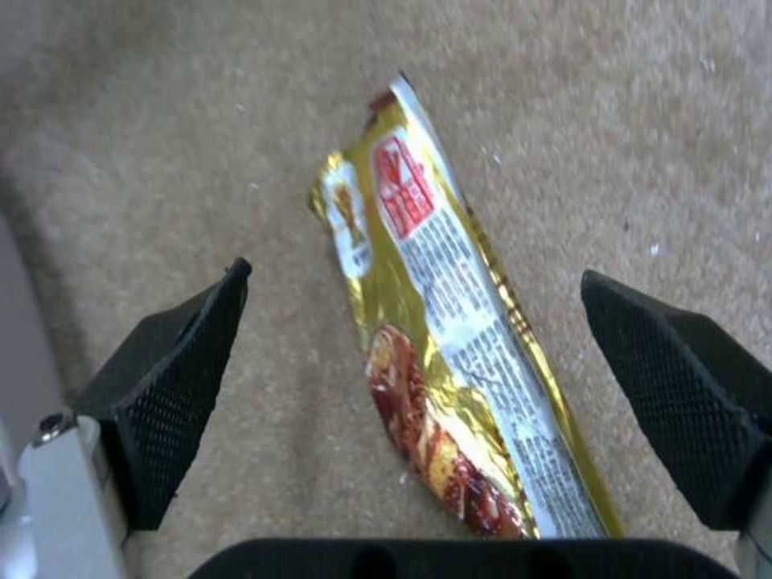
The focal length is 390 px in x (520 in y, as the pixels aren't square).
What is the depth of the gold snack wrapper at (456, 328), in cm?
18.0
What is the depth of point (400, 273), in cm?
19.5
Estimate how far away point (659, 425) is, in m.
0.091
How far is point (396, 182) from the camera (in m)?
0.193
